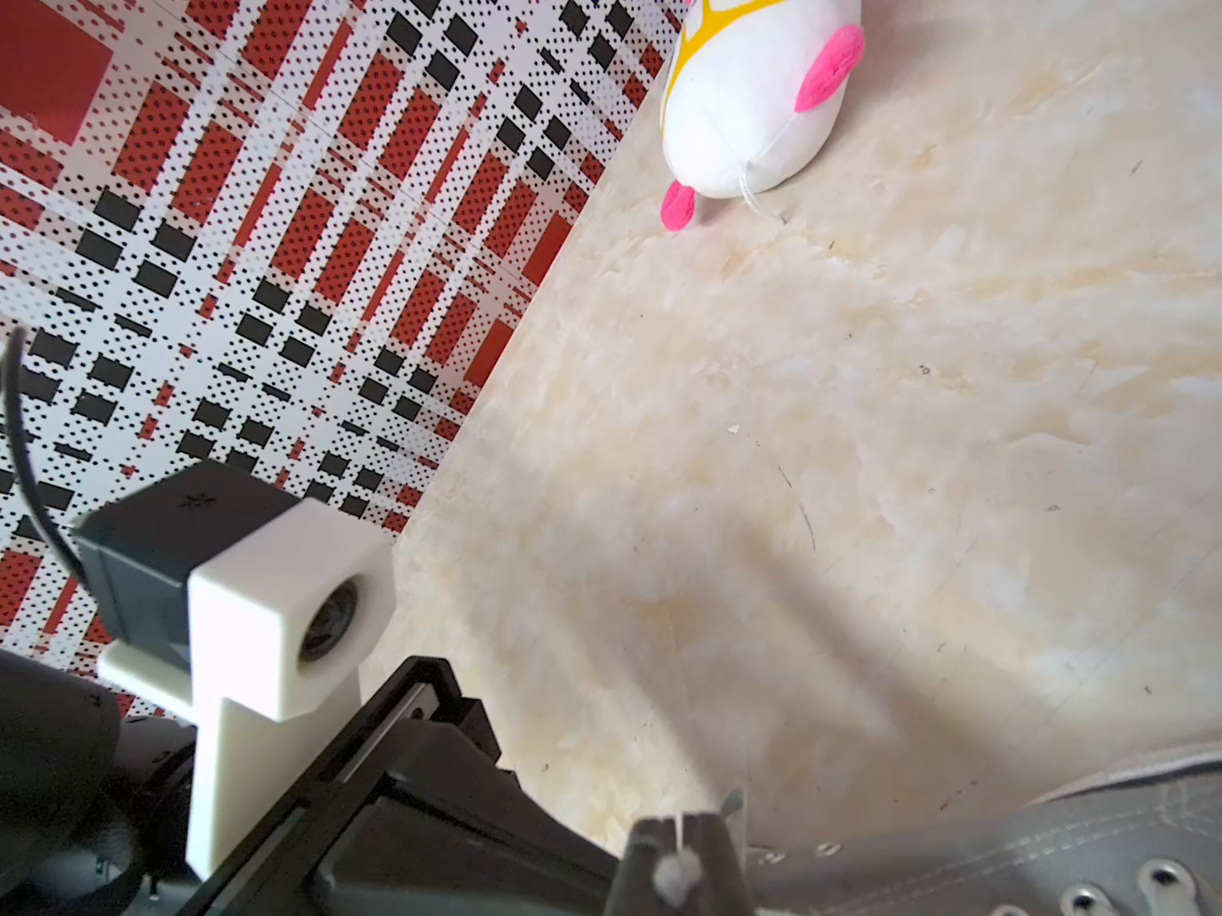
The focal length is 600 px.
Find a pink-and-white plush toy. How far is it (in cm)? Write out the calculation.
Position in the image: (755, 100)
Edges: (661, 115), (838, 115)
Size in pixels = 838 - 661 = 177 px
Physical size ≈ 9.5 cm
Distance = focal length · physical size / size in pixels = 600 · 9.5 / 177 = 32.2 cm
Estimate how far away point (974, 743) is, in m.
0.193
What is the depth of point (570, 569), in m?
0.371
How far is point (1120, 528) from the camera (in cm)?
18.6
